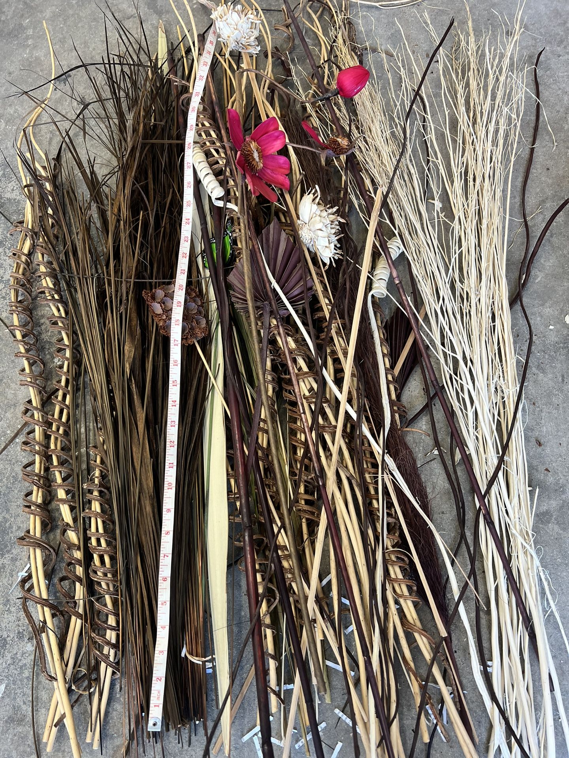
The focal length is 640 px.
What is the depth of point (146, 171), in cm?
90.6
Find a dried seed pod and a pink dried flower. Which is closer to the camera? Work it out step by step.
Dried seed pod: pixel (188, 313), depth: about 85.2 cm
Pink dried flower: pixel (260, 154), depth: about 77.2 cm
Compare the depths: 77.2 < 85.2
Closer to the camera: pink dried flower
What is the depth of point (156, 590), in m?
0.814
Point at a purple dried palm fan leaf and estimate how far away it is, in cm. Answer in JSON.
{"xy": [277, 267], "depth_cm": 81.1}
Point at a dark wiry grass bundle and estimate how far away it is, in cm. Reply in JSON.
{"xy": [130, 381], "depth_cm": 85.1}
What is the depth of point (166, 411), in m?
0.861
